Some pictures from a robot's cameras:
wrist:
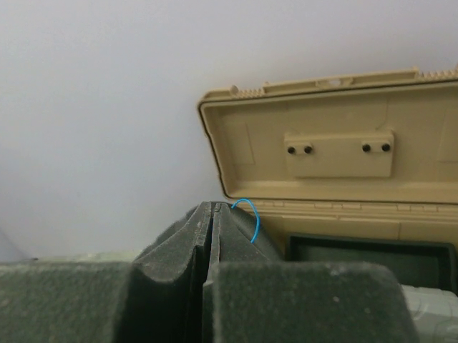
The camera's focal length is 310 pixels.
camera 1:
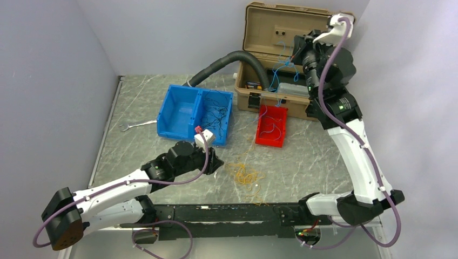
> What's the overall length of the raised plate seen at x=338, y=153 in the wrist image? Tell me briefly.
Maybe 6.6 in.
